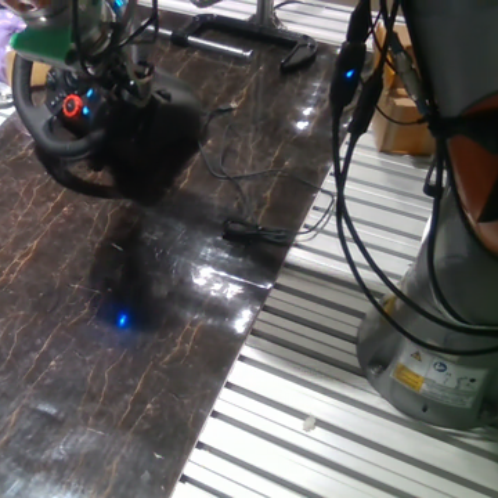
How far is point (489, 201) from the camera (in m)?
0.488
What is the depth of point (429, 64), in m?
0.492
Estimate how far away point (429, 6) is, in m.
0.462
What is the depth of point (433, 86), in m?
0.497
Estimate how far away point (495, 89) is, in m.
0.457
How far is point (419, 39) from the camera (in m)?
0.493
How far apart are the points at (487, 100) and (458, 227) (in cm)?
11.3
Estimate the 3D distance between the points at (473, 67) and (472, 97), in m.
0.022
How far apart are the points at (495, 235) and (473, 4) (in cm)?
17.4
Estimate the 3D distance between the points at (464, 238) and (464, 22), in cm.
17.5
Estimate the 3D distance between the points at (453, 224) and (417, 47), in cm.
15.1
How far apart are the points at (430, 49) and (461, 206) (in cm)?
12.6
